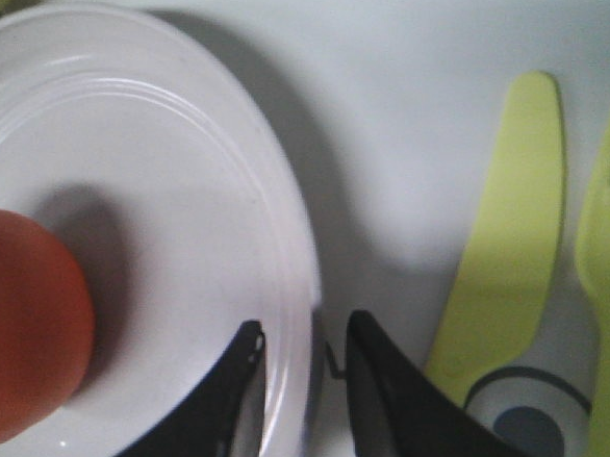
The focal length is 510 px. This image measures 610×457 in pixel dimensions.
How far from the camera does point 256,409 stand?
98 mm

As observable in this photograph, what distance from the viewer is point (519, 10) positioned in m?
0.136

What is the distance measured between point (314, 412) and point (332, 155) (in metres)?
0.074

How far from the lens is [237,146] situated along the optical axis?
0.528ft

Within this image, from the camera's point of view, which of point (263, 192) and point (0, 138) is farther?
point (0, 138)

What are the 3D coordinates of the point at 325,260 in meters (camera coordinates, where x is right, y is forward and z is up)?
(0.006, 0.150, -0.009)

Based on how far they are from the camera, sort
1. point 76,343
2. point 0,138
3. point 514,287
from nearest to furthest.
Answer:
point 514,287, point 76,343, point 0,138

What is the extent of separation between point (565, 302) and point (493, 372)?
0.080 ft

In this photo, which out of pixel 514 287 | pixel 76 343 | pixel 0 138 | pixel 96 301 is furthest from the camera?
pixel 0 138

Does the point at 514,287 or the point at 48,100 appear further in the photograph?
the point at 48,100

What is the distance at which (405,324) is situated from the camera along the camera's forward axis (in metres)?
0.140

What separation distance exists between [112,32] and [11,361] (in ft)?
0.350

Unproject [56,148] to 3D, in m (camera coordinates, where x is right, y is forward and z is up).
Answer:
(-0.093, 0.191, 0.030)

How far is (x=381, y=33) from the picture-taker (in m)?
0.149

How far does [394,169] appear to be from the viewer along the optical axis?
5.71 inches

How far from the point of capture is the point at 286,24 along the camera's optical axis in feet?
0.526

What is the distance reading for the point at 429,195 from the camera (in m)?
0.141

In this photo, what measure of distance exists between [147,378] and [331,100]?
0.107m

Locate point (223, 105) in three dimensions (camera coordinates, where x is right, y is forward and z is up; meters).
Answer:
(-0.026, 0.161, 0.039)

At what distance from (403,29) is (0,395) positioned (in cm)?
14.8

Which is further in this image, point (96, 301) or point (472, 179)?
point (96, 301)

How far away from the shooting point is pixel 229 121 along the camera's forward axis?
0.161m

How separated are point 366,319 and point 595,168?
0.067 meters
